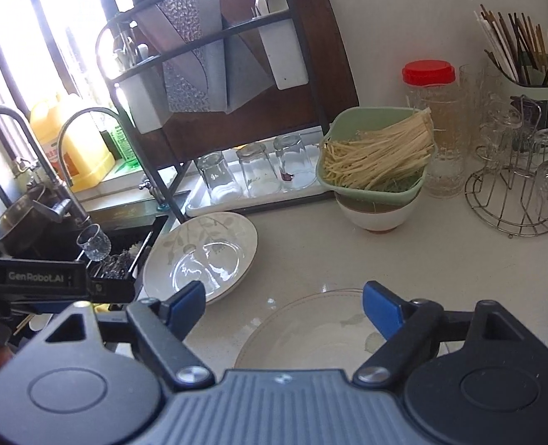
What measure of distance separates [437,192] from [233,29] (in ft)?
1.203

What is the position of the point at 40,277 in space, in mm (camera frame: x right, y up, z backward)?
(-142, -35, -145)

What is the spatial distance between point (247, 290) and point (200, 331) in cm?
8.3

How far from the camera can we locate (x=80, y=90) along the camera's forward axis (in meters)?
0.667

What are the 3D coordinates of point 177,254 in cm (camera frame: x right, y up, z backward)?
(-15.6, -5.3, -47.9)

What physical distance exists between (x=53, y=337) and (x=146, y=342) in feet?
0.095

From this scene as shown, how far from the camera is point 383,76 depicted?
0.478 meters

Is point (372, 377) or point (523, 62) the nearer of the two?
point (372, 377)

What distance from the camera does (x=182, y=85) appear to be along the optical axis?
396mm

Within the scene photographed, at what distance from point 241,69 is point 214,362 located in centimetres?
37.7

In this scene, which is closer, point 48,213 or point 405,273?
point 405,273

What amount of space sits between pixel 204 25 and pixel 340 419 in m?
0.416

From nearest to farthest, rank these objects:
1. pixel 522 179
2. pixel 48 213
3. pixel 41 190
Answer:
pixel 522 179 < pixel 48 213 < pixel 41 190

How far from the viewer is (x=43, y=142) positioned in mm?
638

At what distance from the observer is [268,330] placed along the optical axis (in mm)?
306

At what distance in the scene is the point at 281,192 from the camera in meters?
0.513

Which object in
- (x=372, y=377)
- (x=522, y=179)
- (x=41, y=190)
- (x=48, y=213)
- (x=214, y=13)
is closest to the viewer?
(x=372, y=377)

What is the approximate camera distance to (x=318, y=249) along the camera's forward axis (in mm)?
419

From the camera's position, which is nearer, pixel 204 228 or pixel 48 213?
pixel 204 228

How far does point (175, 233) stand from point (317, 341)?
0.992 ft

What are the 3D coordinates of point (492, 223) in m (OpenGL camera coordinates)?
(0.300, -0.004, -0.347)

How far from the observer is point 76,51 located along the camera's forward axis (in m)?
0.609

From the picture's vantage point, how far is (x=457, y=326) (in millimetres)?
79
